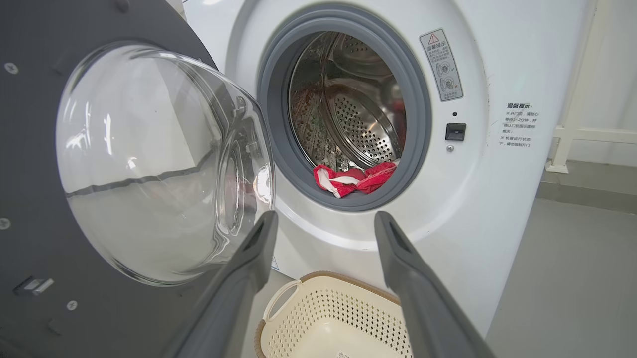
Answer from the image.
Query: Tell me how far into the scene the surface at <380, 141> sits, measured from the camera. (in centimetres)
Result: about 76.1 cm
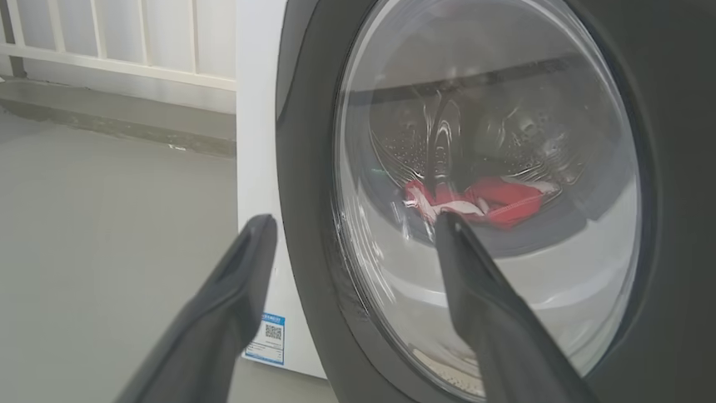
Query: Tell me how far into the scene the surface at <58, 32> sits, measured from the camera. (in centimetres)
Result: about 135.8 cm
